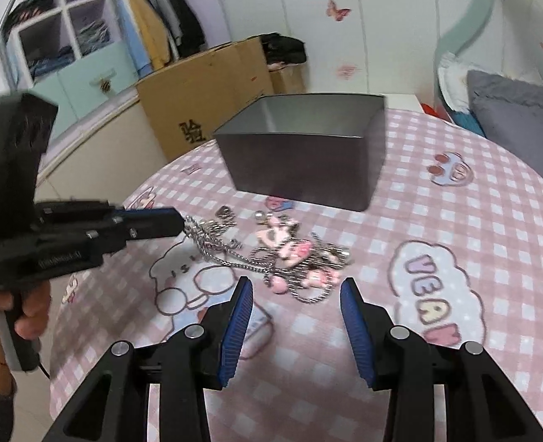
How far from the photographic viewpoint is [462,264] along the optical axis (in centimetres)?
13.9

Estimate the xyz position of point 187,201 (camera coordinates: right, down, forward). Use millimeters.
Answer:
(-95, -22, 278)

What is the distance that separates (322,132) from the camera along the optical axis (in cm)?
17.1

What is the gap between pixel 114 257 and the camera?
24.3 cm

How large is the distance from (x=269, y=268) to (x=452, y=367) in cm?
14.1

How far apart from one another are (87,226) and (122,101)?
1105 millimetres

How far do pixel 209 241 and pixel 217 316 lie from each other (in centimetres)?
13.6

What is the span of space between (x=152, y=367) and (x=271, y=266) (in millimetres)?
125

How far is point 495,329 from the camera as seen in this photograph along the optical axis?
0.10 metres

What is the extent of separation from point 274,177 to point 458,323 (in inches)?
7.19

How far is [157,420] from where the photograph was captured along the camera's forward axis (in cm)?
11.6

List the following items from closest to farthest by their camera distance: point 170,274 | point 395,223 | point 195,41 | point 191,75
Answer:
point 395,223, point 170,274, point 191,75, point 195,41

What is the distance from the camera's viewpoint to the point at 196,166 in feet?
1.09

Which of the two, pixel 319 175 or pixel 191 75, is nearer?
pixel 319 175

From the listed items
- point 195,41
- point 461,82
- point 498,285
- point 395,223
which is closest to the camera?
point 498,285

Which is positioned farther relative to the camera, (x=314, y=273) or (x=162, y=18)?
(x=162, y=18)

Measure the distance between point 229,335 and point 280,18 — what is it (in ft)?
4.87

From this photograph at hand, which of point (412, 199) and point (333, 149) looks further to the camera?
point (412, 199)

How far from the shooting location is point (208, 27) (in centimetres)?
111.1

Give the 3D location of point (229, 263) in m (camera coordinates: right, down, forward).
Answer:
(-0.033, 0.033, 0.198)

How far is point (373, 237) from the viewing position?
179mm

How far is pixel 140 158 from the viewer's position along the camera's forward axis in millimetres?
959

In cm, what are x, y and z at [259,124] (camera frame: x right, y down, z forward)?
(-1.2, -8.4, 21.4)
